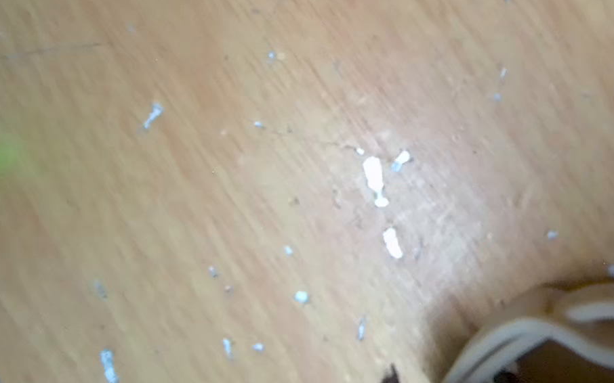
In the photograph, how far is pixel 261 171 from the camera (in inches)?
4.87

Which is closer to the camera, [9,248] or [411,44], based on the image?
[411,44]

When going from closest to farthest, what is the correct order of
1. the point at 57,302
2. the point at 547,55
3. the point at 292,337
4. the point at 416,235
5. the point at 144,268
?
the point at 547,55
the point at 416,235
the point at 292,337
the point at 144,268
the point at 57,302

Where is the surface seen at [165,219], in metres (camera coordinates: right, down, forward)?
(-0.037, 0.006, 0.145)

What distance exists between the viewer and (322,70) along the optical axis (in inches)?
4.27

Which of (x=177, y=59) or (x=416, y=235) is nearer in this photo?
(x=416, y=235)

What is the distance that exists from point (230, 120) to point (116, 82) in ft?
0.130

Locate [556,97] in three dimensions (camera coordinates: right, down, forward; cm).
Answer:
(4.9, -1.7, 8.0)

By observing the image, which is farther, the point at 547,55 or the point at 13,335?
the point at 13,335

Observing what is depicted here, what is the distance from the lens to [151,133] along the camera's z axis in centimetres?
14.2

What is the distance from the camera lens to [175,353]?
0.500 ft

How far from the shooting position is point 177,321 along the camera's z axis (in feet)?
0.491

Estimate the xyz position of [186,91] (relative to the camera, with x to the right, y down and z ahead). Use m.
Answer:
(-0.030, -0.026, 0.133)

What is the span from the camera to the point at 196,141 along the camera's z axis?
0.439ft

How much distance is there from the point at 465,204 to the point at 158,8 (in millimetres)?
95

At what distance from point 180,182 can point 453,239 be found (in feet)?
0.255

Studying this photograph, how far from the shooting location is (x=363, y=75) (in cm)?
10.3

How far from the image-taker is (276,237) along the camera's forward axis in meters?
0.125

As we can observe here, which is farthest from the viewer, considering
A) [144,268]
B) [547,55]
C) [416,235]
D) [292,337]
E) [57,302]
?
[57,302]

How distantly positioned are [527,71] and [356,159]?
0.142 feet

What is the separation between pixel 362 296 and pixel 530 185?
4.8 centimetres

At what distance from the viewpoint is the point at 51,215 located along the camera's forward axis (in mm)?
171

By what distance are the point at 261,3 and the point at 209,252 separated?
0.064m
